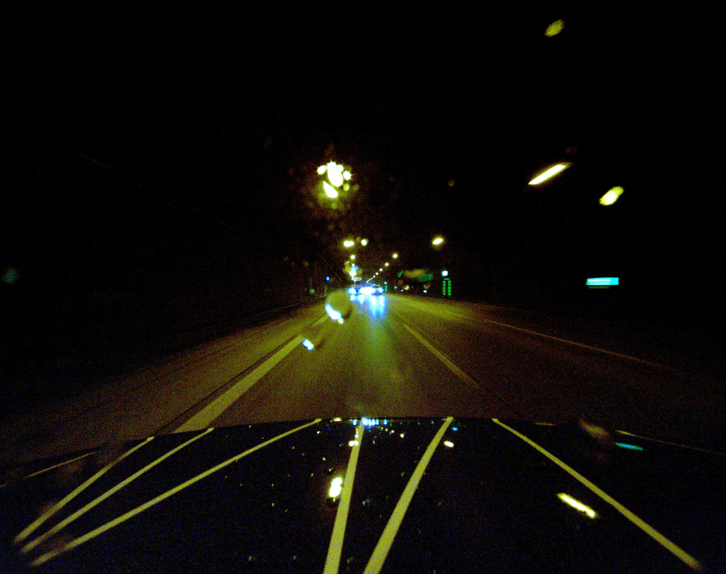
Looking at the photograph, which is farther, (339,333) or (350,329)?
(350,329)

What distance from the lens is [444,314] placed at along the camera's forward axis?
1403 centimetres

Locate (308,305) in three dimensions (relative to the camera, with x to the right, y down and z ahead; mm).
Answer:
(-4922, 1422, 22610)

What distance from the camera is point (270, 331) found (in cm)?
1016

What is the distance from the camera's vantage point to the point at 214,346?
7.68 metres

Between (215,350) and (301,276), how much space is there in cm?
1711

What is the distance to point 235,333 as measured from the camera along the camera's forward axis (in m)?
9.46

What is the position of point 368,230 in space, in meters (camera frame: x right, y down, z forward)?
(0.22, -3.57, 15.28)

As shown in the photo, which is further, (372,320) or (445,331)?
(372,320)

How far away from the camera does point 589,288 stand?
1169cm

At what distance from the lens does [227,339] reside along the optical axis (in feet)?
28.8

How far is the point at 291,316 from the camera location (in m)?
15.3

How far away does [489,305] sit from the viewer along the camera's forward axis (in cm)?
1894

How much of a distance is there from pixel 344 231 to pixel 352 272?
5516cm

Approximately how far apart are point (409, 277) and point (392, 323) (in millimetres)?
42770

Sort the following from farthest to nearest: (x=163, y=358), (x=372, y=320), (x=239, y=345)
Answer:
(x=372, y=320) → (x=239, y=345) → (x=163, y=358)

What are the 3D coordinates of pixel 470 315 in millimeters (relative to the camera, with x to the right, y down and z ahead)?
(5517, 1342, 13192)

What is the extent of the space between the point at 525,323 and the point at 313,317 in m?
10.2

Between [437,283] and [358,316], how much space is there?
2285 cm

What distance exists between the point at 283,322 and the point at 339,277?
62.8 m

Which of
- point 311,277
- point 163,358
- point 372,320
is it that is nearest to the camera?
point 163,358

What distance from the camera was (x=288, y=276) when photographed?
63.8ft
